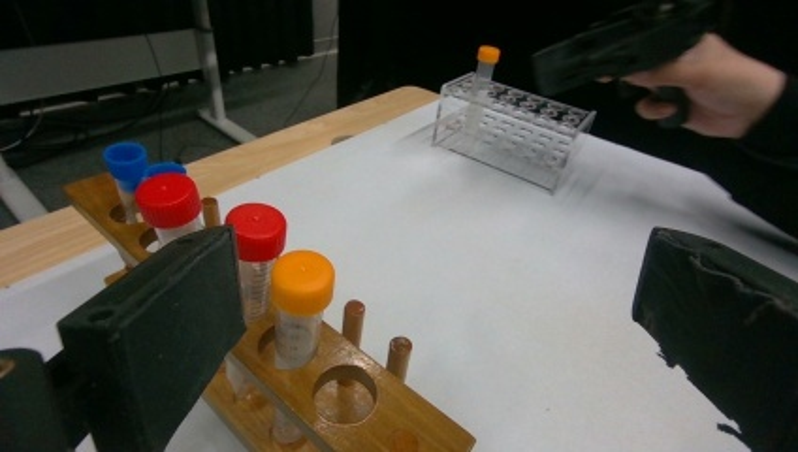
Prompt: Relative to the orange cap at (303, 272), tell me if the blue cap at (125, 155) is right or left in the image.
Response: left

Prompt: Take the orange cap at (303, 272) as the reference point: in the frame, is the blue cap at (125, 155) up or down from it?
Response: up

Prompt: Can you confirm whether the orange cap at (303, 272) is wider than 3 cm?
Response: nope

